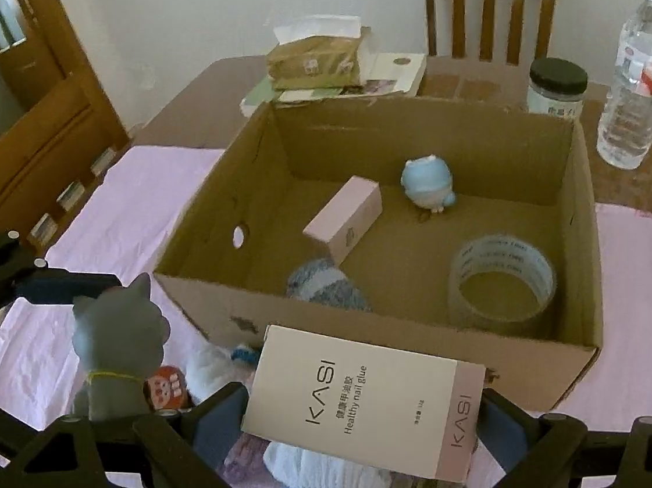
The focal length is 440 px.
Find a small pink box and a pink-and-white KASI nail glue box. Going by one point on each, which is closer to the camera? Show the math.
Small pink box: at (345, 219), depth ≈ 37.0 cm
Pink-and-white KASI nail glue box: at (366, 405), depth ≈ 12.9 cm
Comparison: 12.9 < 37.0
Closer: pink-and-white KASI nail glue box
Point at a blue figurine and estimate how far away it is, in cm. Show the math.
Location: (427, 185)
Opposite edges: (404, 190), (452, 180)
Span in pixels = √((452 − 404)² + (190 − 180)²) = 49 px
Physical span ≈ 4.5 cm
Distance from the camera = focal length × physical span ÷ span in pixels = 440 × 4.5 ÷ 49 = 40.4 cm
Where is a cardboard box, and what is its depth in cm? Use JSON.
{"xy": [494, 353], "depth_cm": 23.2}
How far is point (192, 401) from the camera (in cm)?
30.6
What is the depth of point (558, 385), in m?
0.247
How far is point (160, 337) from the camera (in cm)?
17.8
